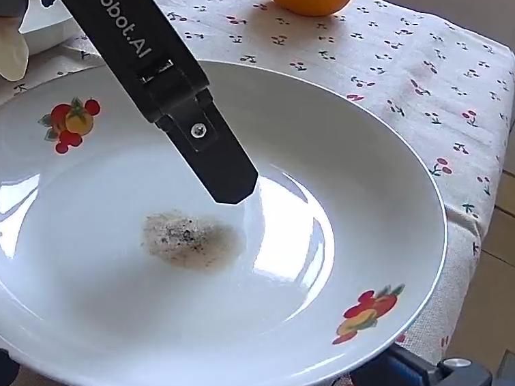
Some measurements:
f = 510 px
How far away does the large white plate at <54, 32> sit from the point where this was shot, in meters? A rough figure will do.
around 0.30m
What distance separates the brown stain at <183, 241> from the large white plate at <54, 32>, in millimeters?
around 192mm
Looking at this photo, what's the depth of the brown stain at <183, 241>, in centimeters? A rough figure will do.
around 17cm
